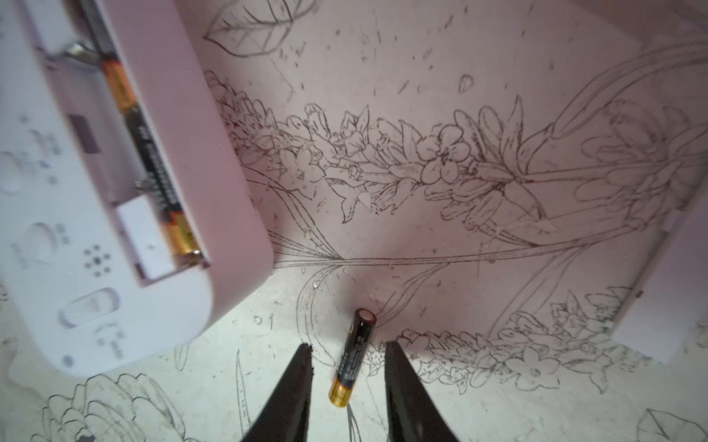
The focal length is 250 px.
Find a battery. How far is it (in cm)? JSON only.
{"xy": [365, 318], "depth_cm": 11.5}
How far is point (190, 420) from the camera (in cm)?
14.2
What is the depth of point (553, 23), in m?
0.091
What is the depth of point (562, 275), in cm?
10.2
